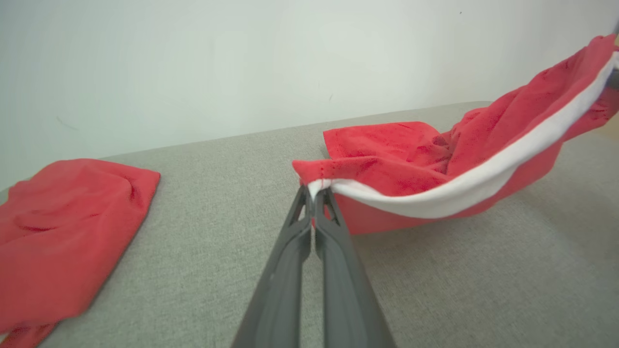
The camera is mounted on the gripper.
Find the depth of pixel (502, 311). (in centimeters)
15.8 centimeters
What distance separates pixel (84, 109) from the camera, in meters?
0.429 meters
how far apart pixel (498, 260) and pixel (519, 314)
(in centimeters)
4.3 centimeters
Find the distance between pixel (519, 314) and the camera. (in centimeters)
15.6 centimeters
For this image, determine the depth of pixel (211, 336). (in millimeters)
146 millimeters
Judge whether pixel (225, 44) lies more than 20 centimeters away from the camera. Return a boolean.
true
